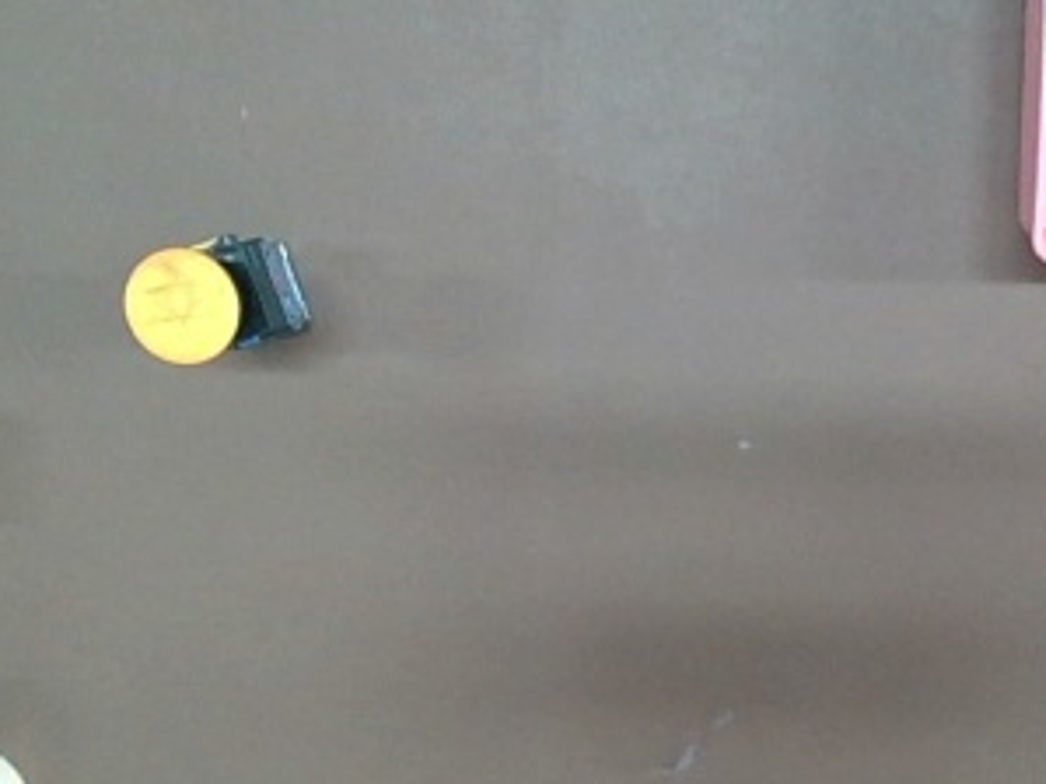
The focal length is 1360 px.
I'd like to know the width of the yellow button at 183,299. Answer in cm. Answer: 4 centimetres
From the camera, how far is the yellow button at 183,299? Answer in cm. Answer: 45 centimetres
